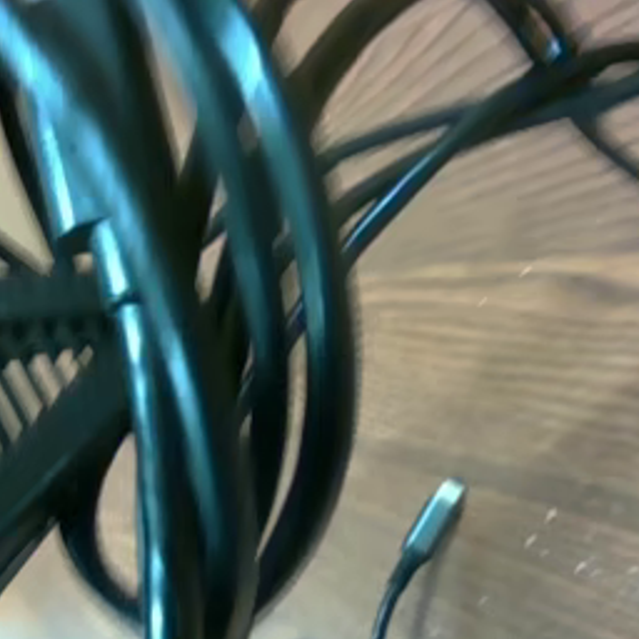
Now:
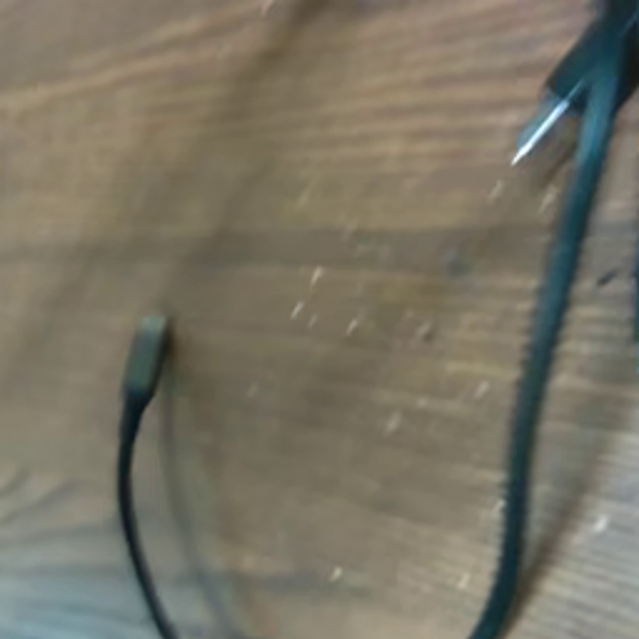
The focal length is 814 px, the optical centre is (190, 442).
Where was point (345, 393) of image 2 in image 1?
[569, 624]
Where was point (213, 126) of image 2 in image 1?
[467, 361]
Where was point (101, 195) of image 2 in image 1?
[360, 396]
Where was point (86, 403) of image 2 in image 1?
[329, 572]
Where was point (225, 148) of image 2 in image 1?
[477, 384]
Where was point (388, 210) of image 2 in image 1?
[621, 475]
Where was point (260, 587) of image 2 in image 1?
out of view
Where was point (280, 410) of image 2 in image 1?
[508, 624]
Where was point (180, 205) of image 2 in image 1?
[432, 423]
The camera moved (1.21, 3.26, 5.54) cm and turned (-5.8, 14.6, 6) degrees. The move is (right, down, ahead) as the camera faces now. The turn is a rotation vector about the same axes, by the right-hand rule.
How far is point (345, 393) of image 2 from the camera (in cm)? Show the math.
In image 1: (569, 624)
Lens distortion: small
With the camera's turn undone = (569, 624) rotated by (5.8, -14.6, -6) degrees = (346, 502)
Shift in y = 502 - 393 = 109 px
Pixels from centre = 502 - 442 = 60 px
Depth = (focal length · move down - pixels from centre · move ahead) / shift = (814 · 3.26 - 60 · 5.54) / 109 = (2653.64 - 332.4) / 109 = 2321.24 / 109 = 21.3 cm
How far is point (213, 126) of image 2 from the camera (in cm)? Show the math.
In image 1: (467, 361)
Lens distortion: small
With the camera's turn undone = (467, 361) rotated by (5.8, -14.6, -6) degrees = (239, 265)
Shift in y = 265 - 126 = 139 px
Pixels from centre = 265 - 442 = -177 px
Depth = (focal length · move down - pixels from centre · move ahead) / shift = (814 · 3.26 - (-177) · 5.54) / 139 = (2653.64 - (-980.58)) / 139 = 3634.22 / 139 = 26.1 cm
